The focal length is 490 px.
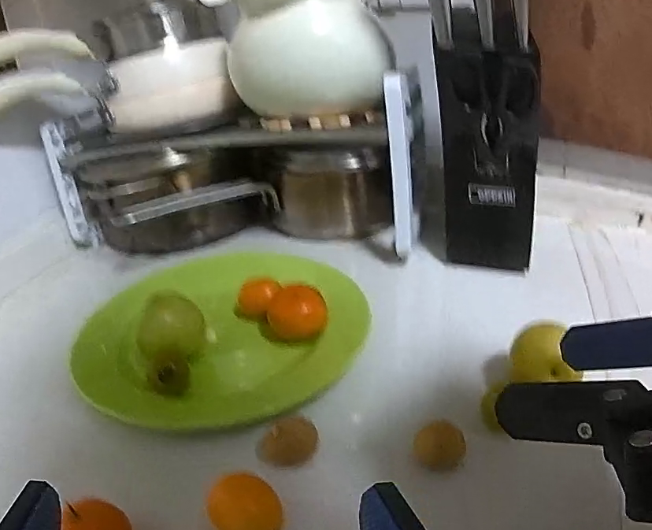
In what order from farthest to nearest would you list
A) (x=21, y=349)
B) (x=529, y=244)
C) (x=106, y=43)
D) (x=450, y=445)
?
(x=106, y=43) > (x=529, y=244) > (x=21, y=349) > (x=450, y=445)

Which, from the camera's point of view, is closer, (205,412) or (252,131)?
(205,412)

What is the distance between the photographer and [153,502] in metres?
0.218

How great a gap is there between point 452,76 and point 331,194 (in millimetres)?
175

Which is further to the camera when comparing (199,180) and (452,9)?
(199,180)

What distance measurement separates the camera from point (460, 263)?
44.2 cm

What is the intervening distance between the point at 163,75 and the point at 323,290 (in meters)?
0.276

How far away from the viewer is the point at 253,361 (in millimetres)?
321

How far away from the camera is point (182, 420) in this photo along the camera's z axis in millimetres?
251

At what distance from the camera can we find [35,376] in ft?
1.057

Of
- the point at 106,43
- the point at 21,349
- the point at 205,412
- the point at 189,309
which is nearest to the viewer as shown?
the point at 205,412

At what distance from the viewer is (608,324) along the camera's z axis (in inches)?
6.77

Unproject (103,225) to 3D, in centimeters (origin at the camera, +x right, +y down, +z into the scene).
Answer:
(-25.4, -5.3, 52.3)

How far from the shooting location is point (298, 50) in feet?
1.245

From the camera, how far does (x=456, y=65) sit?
35.4cm

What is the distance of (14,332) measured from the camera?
1.274 ft

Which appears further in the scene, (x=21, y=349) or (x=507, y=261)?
(x=507, y=261)

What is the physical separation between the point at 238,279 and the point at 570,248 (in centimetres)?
34.8

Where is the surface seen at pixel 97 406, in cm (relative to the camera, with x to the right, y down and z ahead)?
(-13.7, 8.4, 26.0)

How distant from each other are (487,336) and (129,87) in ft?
1.347

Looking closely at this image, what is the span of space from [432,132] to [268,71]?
0.875ft

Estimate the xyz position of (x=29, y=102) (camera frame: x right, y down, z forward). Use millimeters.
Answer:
(-336, -214, 482)

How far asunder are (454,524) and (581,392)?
11.8 centimetres
